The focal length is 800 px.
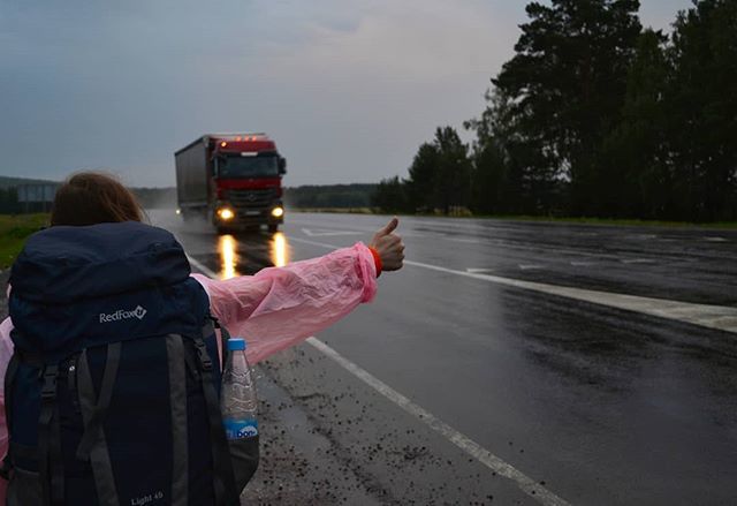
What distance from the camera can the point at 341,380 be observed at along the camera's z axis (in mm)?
6457

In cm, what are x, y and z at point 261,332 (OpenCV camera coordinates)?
(-33, 25, 247)

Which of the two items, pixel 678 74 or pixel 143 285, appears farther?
pixel 678 74

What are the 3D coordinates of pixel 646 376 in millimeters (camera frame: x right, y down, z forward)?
(2207, 978, 6336)

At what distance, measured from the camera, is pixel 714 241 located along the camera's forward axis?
66.0 ft

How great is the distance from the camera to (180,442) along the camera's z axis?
1.80 m

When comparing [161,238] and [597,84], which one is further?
[597,84]

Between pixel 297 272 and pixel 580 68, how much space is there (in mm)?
48680

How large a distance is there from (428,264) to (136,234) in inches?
551

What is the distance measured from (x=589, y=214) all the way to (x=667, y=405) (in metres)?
33.6

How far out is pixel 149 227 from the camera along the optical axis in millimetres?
1929

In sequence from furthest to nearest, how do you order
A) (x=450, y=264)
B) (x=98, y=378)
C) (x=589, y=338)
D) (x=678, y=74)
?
(x=678, y=74) > (x=450, y=264) > (x=589, y=338) > (x=98, y=378)

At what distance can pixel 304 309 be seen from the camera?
7.92 ft

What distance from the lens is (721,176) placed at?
3144 centimetres

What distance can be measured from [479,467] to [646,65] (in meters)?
34.9

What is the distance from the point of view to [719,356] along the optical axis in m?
6.92

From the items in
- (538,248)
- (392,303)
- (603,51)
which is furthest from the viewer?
(603,51)

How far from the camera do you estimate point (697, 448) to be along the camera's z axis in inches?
182

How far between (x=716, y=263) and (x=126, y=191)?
14.4 meters

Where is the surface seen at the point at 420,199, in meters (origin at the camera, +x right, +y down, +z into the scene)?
(4.35, -4.40, 66.25)

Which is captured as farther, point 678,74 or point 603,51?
point 603,51

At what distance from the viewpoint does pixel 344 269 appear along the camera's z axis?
2420mm

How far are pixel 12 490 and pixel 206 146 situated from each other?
99.7ft
